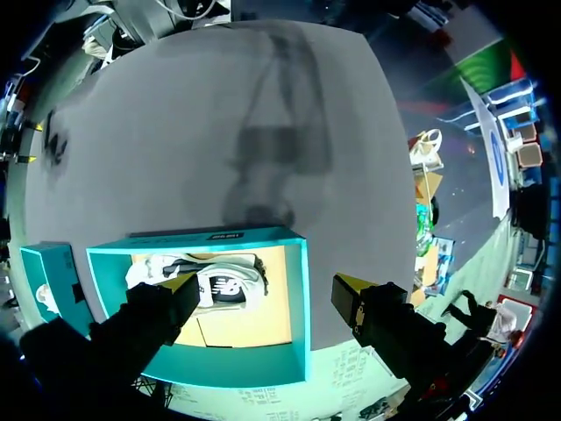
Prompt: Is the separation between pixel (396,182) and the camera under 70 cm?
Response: yes

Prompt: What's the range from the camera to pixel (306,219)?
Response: I'd say 37.2 cm.

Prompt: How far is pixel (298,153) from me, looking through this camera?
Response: It's about 36.8 cm away.

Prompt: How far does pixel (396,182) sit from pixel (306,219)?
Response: They're about 26.5 cm apart.

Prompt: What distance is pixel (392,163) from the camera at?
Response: Pixel (392,163) sits about 39.5 cm away.

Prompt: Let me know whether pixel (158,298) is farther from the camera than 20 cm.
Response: no

